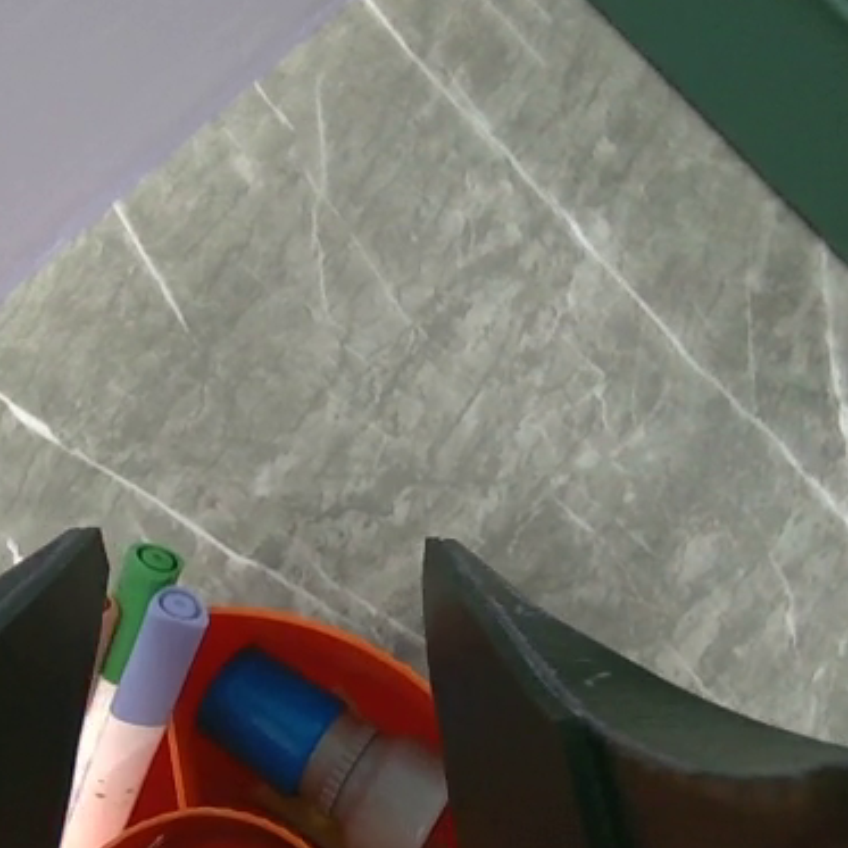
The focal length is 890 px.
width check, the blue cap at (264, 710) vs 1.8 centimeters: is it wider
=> yes
